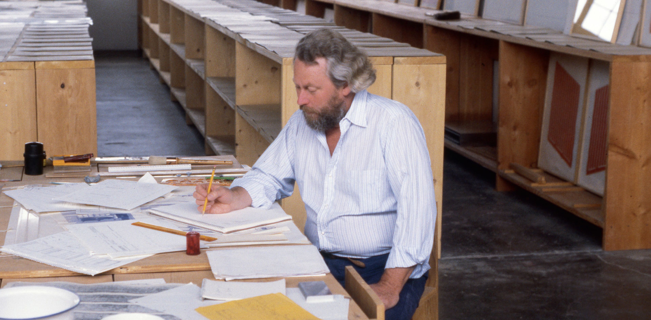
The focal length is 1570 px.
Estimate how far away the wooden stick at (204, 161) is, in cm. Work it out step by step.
Edge pixels: (176, 161), (233, 163)
Actual size ~ 18.9 cm
Apparent size = sqrt((233 - 176)**2 + (163 - 161)**2) = 57 px
Distance = focal length * actual size / apparent size = 1570 * 18.9 / 57 = 520.6 cm
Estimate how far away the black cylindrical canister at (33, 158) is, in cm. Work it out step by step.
Edge pixels: (34, 141), (34, 175)
Actual size ~ 10.5 cm
Apparent size = 175 - 141 = 34 px
Distance = focal length * actual size / apparent size = 1570 * 10.5 / 34 = 484.9 cm
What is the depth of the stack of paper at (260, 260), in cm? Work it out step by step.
Edge pixels: (210, 265), (323, 259)
Actual size ~ 30.0 cm
Apparent size = sqrt((323 - 210)**2 + (265 - 259)**2) = 113 px
Distance = focal length * actual size / apparent size = 1570 * 30.0 / 113 = 416.8 cm
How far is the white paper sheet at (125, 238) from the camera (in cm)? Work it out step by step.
Edge pixels: (66, 226), (185, 249)
Actual size ~ 33.0 cm
Apparent size = sqrt((185 - 66)**2 + (249 - 226)**2) = 121 px
Distance = focal length * actual size / apparent size = 1570 * 33.0 / 121 = 428.2 cm
